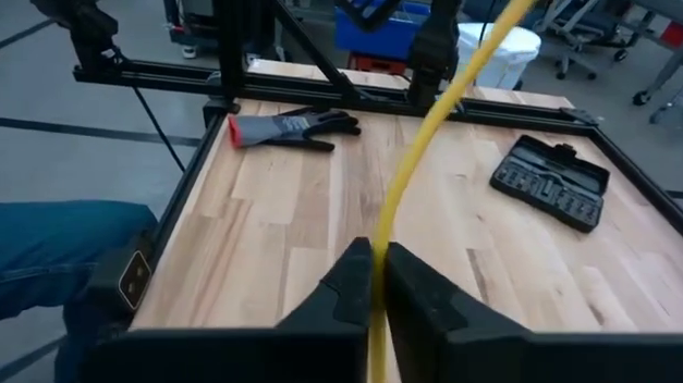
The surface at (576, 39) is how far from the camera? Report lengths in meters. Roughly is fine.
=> 3.0 metres
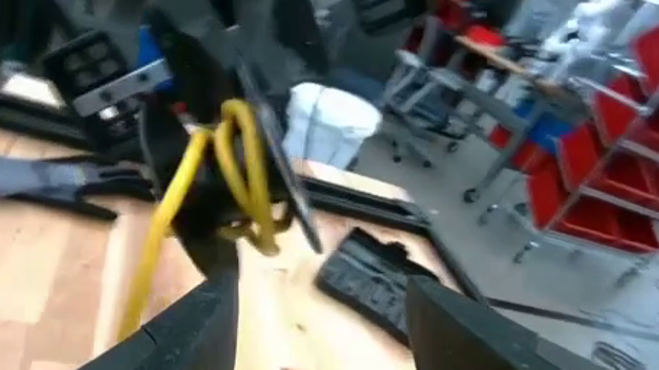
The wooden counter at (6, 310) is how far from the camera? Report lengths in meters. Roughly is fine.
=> 0.4 metres
